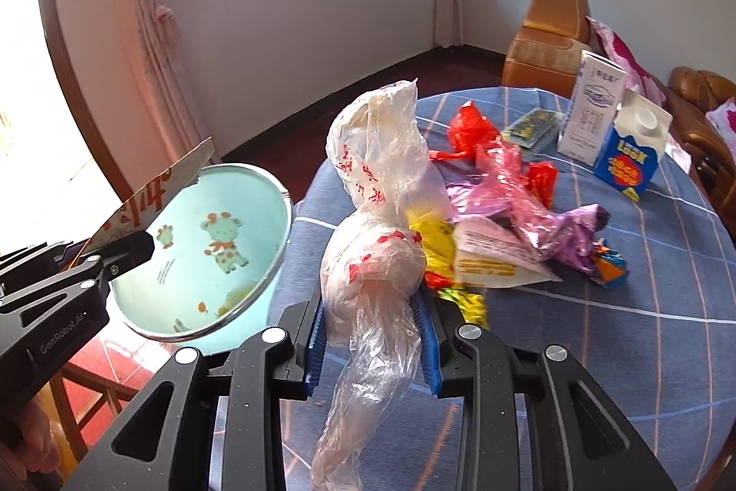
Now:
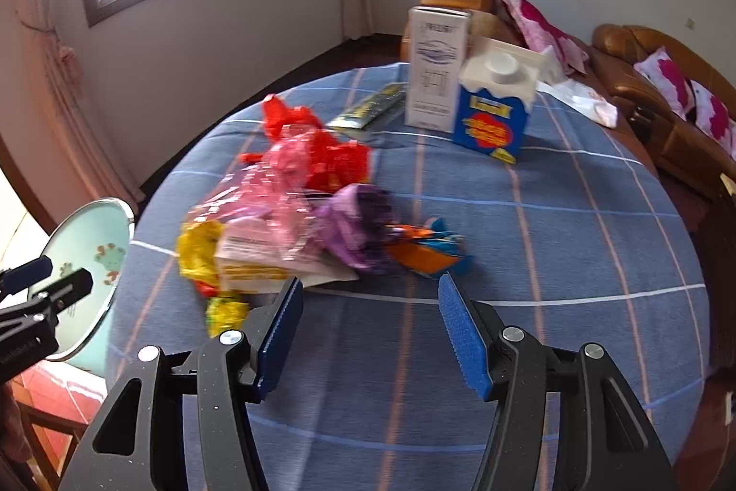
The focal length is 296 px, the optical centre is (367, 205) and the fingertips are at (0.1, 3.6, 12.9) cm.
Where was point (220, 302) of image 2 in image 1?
[458, 293]
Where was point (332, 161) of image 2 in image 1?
[532, 177]
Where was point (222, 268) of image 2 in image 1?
[459, 261]
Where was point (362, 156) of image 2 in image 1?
[553, 177]
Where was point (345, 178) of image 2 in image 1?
[543, 193]
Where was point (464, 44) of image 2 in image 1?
[621, 94]
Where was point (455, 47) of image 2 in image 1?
[613, 95]
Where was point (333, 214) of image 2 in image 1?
[573, 225]
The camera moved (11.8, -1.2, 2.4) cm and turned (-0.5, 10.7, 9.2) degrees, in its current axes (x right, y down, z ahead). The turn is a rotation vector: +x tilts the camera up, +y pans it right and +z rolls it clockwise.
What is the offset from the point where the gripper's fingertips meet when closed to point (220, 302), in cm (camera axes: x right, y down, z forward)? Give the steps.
In image 1: (458, 293)
Lens distortion: too large to triangulate
Estimated depth: about 15.3 cm
Right of the camera: about -8.7 cm
Down from the camera: about 5.8 cm
From the fingertips = (right, down, depth) - fingertips = (-8.7, 5.8, 15.3) - (0.1, 3.6, 12.9) = (-8.8, 2.2, 2.4) cm
Between the fingers? no
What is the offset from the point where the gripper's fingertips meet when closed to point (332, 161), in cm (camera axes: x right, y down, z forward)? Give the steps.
In image 1: (532, 177)
Lens distortion: too large to triangulate
Estimated depth: about 21.8 cm
Right of the camera = (x - centre x) * depth / focal length = (332 - 367) * 21.8 / 296 = -2.6 cm
Down from the camera = (y - centre y) * depth / focal length = (161 - 205) * 21.8 / 296 = -3.2 cm
From the fingertips = (right, down, depth) - fingertips = (-2.6, -3.2, 21.8) - (0.1, 3.6, 12.9) = (-2.7, -6.8, 8.9) cm
Between the fingers? no
